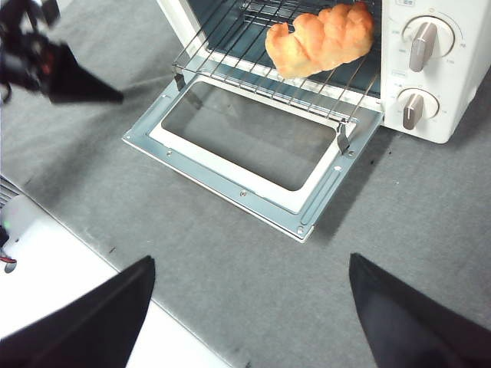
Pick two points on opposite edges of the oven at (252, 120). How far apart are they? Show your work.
True size ≈ 38.2 cm
Edges: (138, 120), (459, 120)
Size in the image = 459 − 138 = 321 px
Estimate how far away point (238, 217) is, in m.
0.407
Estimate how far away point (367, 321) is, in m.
0.107
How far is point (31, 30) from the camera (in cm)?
38.4
